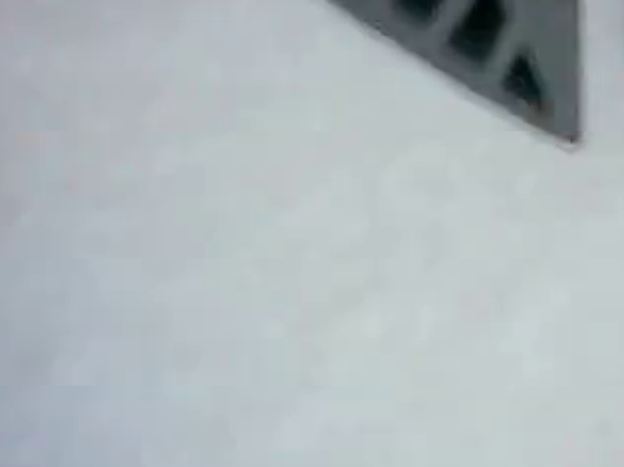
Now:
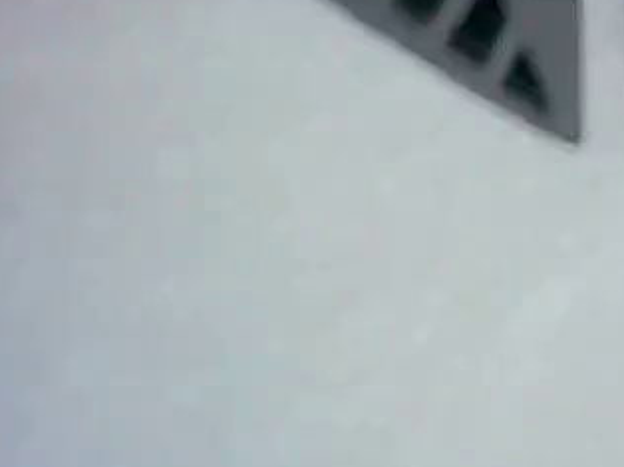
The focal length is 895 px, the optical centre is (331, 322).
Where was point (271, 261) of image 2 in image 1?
[272, 263]
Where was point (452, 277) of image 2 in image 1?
[453, 278]
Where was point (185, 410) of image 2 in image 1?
[187, 412]
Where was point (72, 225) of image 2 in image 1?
[74, 227]
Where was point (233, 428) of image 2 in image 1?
[235, 429]
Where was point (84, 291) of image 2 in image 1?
[86, 293]
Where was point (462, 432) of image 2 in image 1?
[463, 433]
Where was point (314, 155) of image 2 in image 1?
[316, 157]
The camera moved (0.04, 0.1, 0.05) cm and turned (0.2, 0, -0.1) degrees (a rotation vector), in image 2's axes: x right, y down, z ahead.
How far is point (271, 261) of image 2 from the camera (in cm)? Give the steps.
Match in image 1: (272, 263)
Lens distortion: small
Corrected for the turn = (272, 263) rotated by (-0.2, 0, 0.1) degrees = (272, 266)
Parallax in y = 266 - 261 = 5 px, too small to triangulate
Estimated depth: about 19.7 cm
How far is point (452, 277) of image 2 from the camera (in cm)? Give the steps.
Match in image 1: (453, 278)
Lens distortion: small
Corrected for the turn = (453, 278) rotated by (-0.2, 0, 0.1) degrees = (453, 281)
Parallax in y = 281 - 277 = 4 px, too small to triangulate
Estimated depth: about 19.4 cm
